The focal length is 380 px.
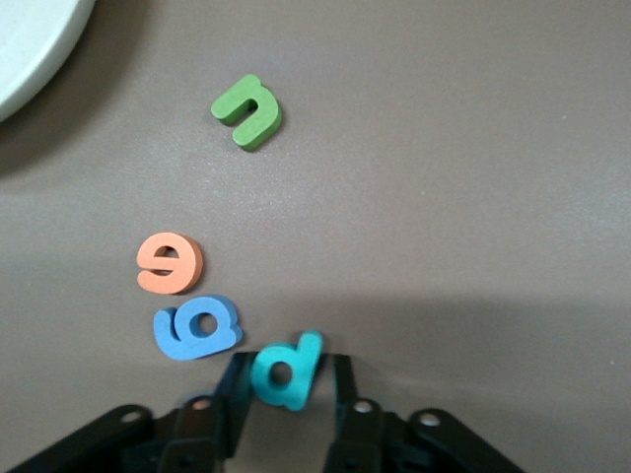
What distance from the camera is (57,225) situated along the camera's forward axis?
0.552ft

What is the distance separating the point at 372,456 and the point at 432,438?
21 mm

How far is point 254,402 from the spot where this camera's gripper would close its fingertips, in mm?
19

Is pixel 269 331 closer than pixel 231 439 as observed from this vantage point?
No

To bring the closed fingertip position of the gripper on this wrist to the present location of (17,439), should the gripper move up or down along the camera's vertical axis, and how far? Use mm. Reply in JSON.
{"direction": "down", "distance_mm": 28}

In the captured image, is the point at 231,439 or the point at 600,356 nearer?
the point at 231,439

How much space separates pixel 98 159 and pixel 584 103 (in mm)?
209

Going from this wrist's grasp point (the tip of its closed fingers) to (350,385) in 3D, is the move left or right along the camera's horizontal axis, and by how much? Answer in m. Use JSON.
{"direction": "right", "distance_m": 0.022}

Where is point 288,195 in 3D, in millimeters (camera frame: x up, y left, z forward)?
(18, 13, 162)

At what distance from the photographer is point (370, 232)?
160mm

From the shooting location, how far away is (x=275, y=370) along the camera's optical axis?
0.154m

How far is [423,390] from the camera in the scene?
15.6cm

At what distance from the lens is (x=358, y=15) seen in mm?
164

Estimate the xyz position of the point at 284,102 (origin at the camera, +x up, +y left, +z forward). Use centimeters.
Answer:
(5.8, 1.4, 16.4)

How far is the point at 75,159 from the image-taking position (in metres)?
0.169

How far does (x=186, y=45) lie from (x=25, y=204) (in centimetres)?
10.2

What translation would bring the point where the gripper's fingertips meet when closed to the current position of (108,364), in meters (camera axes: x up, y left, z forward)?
(0.005, 0.080, 0.001)

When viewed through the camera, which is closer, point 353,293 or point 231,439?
point 231,439

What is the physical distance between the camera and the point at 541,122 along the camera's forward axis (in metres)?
0.157

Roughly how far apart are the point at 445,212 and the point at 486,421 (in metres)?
0.087

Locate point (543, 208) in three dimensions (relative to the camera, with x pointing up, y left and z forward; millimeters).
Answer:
(12, -93, 156)

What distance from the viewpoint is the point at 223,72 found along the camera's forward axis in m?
0.166

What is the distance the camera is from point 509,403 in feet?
0.504

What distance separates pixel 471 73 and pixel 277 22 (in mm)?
87

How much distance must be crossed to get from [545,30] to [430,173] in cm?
7.8
